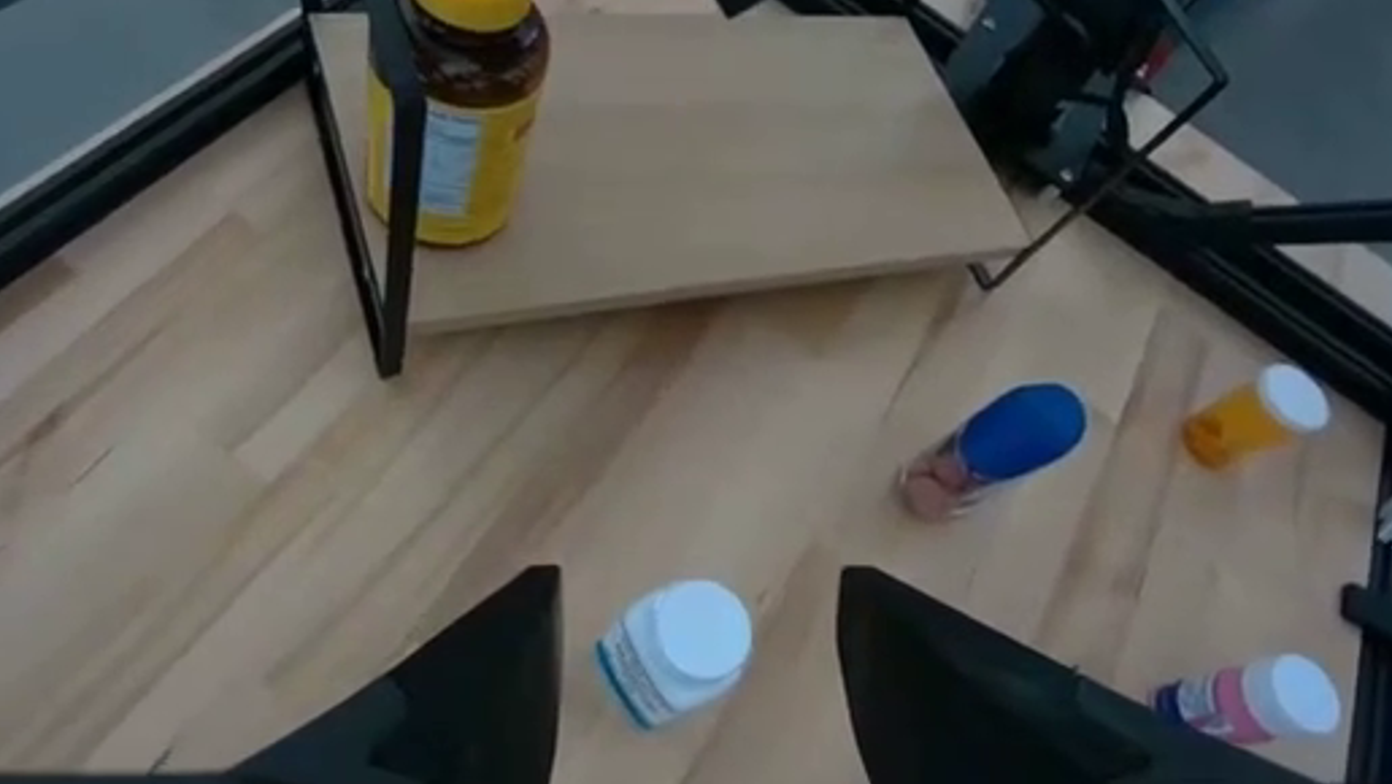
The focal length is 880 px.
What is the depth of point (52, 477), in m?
0.371
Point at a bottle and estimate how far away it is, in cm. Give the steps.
Pixel: (679, 642)
Opposite edges: (648, 593), (704, 705)
Apparent span = sqrt((704 - 648)^2 + (705 - 593)^2) = 125 px
True span: about 4.8 cm
Distance = focal length * true span / apparent span = 880 * 4.8 / 125 = 33.8 cm
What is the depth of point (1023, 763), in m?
0.066
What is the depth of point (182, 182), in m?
0.447
